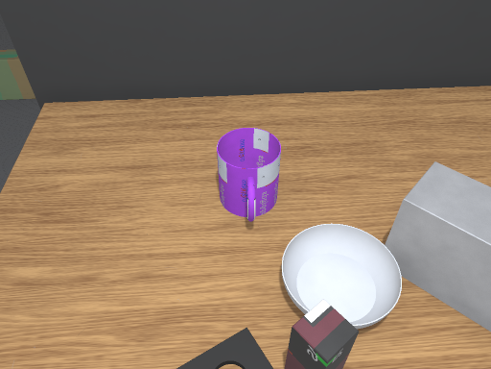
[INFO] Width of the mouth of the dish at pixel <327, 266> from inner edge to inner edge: 4.9 inches
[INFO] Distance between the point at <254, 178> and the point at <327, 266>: 5.3 inches
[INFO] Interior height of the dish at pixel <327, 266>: 1.3 inches
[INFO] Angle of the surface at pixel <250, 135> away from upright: 0 deg
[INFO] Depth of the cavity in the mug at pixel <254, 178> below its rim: 3.3 inches
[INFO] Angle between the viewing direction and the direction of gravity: 45 deg
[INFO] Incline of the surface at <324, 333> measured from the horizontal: 0 deg
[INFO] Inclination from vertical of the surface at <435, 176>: 90 deg
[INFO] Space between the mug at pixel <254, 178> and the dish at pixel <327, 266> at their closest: 2.1 inches
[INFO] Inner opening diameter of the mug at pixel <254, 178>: 3.1 inches
